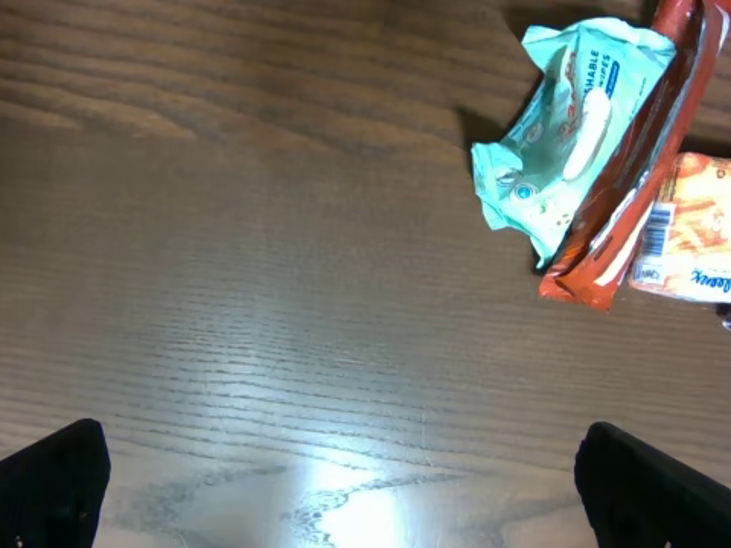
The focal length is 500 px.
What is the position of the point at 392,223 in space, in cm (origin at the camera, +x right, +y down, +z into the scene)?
(1.4, -2.8, 27.6)

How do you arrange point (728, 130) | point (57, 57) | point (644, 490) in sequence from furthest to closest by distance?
point (728, 130) > point (57, 57) > point (644, 490)

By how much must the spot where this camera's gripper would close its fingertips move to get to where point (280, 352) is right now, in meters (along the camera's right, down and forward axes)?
(-0.042, 0.011, 0.185)

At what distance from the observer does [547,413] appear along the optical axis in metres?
0.30

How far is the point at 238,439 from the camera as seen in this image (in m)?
0.28

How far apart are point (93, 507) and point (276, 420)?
0.639 feet

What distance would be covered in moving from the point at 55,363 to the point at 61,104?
0.466ft

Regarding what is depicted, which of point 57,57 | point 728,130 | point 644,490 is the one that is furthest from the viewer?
point 728,130

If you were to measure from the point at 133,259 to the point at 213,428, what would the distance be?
0.11 metres

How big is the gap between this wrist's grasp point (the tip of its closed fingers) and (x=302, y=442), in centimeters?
20.5

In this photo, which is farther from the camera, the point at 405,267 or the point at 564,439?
the point at 564,439

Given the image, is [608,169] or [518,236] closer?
[608,169]

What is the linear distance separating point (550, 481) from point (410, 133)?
22.4cm

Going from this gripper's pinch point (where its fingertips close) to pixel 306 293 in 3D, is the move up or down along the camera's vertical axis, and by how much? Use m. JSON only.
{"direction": "up", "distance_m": 0.023}

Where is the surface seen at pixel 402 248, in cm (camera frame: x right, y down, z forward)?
(2.0, -1.4, 27.9)

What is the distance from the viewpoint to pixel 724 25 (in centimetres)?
25.4

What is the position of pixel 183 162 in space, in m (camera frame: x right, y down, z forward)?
(-0.098, -0.060, 0.262)

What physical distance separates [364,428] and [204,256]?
135 millimetres

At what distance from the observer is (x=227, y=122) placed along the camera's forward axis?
26.1 centimetres

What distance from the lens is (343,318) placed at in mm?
281

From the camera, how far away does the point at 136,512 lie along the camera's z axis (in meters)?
0.28

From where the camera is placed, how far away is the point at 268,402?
283 millimetres

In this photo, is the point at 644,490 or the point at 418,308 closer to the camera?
the point at 644,490

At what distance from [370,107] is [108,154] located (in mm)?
143

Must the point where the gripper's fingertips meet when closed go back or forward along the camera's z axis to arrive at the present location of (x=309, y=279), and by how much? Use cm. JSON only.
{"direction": "forward", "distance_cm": 18.1}

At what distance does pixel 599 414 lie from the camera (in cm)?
30.2

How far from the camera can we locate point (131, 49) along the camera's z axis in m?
0.25
